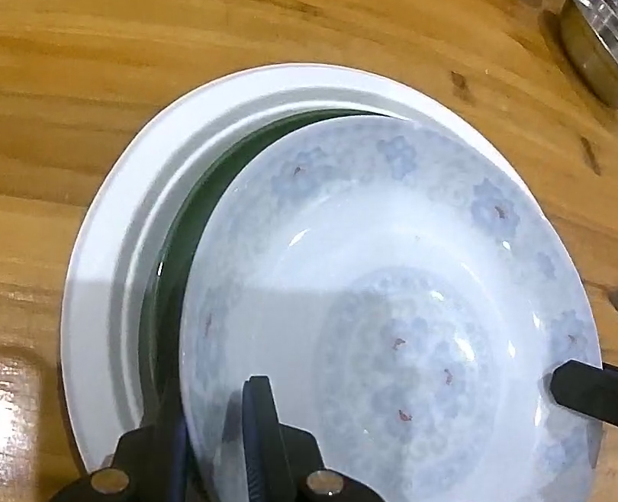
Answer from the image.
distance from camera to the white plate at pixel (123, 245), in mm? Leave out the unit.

135

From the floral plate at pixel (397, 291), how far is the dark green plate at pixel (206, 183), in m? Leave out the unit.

0.078

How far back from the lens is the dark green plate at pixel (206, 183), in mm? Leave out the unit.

155

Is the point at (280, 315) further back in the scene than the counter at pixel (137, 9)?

No.

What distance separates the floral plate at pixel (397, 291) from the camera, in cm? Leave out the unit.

17.1

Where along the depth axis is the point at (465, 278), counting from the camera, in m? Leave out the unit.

0.188

